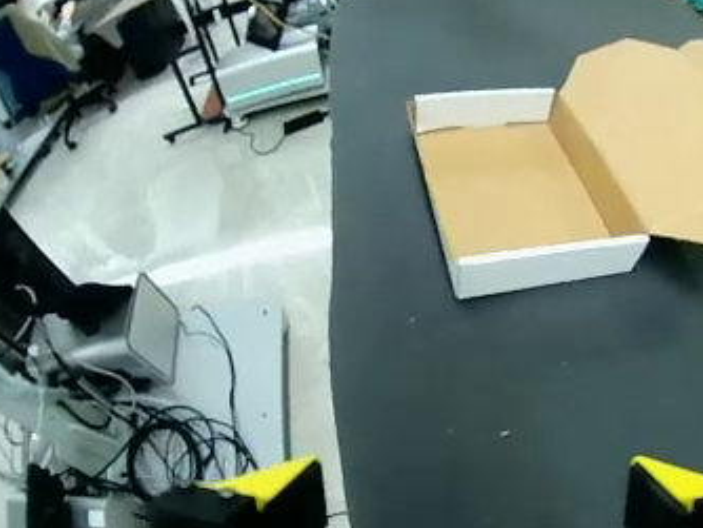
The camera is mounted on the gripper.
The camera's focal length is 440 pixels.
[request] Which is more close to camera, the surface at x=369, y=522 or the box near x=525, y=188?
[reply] Should be the surface at x=369, y=522.
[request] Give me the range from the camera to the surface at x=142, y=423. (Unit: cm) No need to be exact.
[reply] About 99 centimeters.
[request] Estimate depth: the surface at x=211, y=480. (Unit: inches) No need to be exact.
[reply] 36 inches from the camera.
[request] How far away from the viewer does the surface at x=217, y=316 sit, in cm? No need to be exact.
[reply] I'd say 118 centimeters.
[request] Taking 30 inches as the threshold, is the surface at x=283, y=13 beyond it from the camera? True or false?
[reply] True
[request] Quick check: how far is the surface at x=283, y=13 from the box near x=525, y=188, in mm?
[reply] It's about 1780 millimeters.
